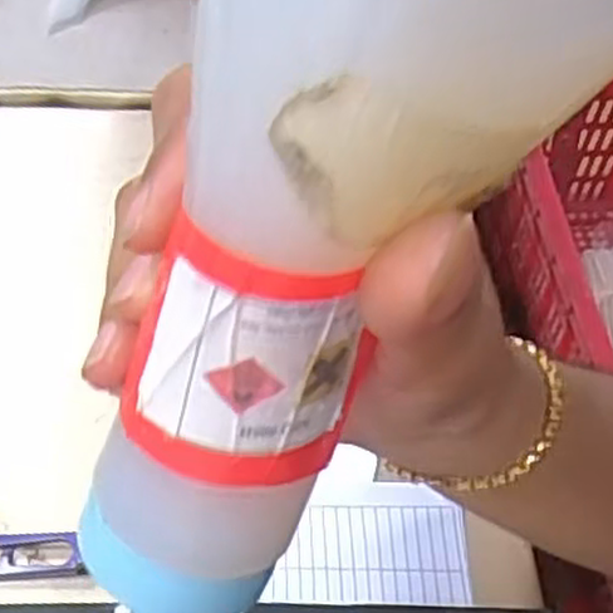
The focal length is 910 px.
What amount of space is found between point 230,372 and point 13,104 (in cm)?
50.5

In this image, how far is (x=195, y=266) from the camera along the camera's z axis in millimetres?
147

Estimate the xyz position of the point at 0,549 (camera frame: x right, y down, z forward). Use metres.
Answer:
(-0.137, 0.109, 0.390)

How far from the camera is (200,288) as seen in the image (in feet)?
0.484

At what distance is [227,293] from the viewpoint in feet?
0.475

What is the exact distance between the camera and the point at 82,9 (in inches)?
25.66

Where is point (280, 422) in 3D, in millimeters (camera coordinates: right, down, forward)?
(-5, 21, 162)

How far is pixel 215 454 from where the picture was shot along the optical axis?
0.162 meters

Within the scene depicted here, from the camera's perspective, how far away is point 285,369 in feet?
0.508

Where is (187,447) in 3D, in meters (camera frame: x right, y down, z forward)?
(-0.021, 0.026, 0.162)

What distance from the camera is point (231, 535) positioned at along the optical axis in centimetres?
17.7

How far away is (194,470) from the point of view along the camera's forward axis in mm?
164

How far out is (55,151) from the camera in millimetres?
583
